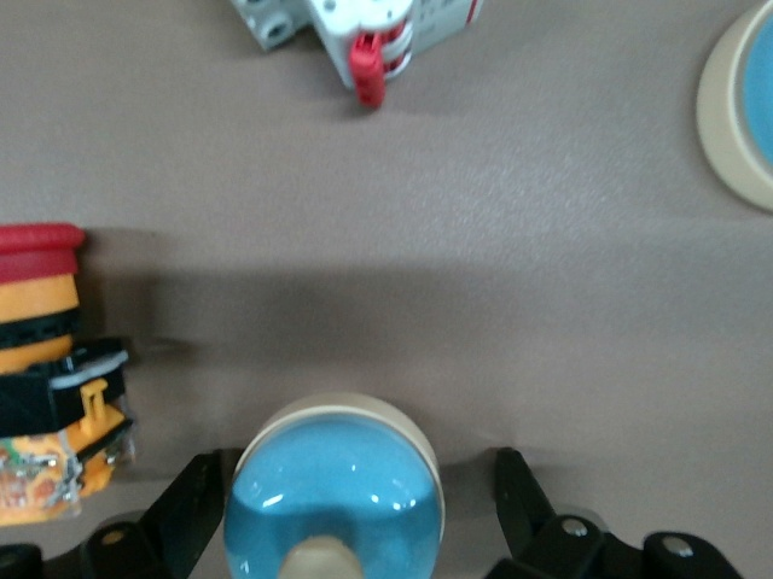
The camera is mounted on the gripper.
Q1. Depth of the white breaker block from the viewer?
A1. 10.3 centimetres.

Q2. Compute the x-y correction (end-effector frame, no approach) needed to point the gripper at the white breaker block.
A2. Left: 0.1 centimetres / up: 12.6 centimetres.

